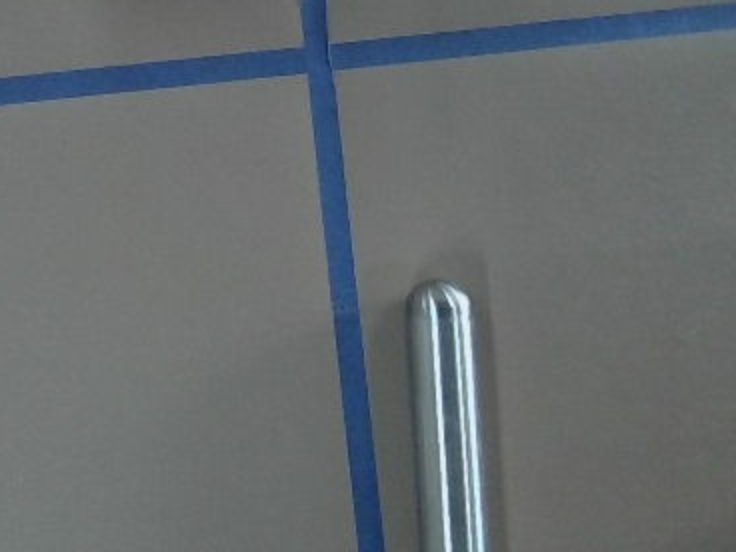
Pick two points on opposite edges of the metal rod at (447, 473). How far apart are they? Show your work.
True span ≈ 2.3 cm
Endpoints: (418, 475), (482, 471)
Span in the image = √((482 − 418)² + (475 − 471)²) = 64 px
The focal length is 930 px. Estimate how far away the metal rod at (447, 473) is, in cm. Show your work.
Distance = focal length × true span ÷ span in the image = 930 × 2.3 ÷ 64 = 33.4 cm
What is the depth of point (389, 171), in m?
0.338
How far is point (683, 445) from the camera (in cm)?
34.6
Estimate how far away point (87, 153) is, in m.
0.331
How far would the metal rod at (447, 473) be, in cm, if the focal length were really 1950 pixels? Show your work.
Distance = focal length × true span ÷ span in the image = 1950 × 2.3 ÷ 64 = 70.1 cm
